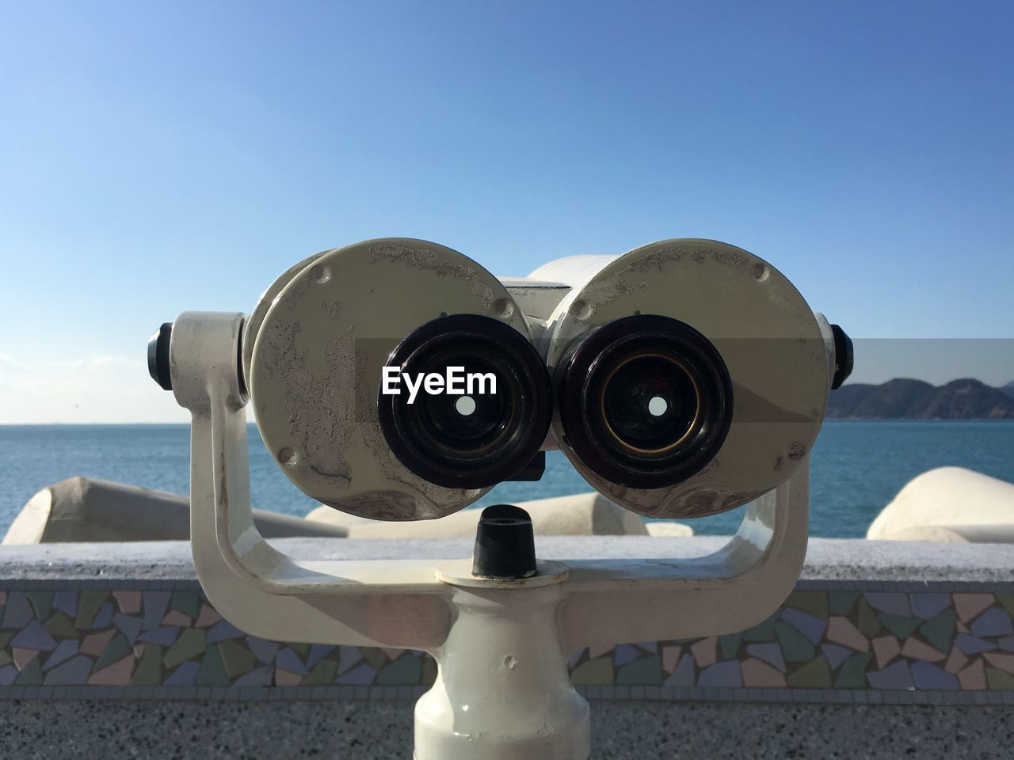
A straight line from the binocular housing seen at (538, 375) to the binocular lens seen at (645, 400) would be 4.1 cm long.
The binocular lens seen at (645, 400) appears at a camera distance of 48.7 cm.
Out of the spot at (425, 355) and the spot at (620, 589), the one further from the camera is the spot at (620, 589).
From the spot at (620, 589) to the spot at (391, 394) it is 14.3 cm.
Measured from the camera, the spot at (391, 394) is 47.5 cm away.
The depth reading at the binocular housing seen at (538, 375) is 47.9 cm.
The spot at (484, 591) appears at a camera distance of 52.6 cm.
